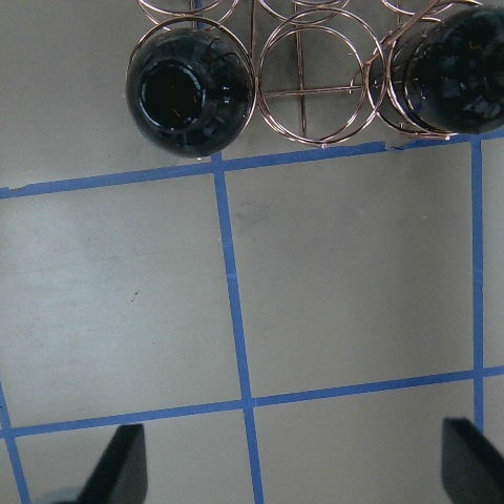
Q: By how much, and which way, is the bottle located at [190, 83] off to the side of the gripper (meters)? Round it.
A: 0.04 m left
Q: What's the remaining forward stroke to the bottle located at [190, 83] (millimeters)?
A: 33 mm
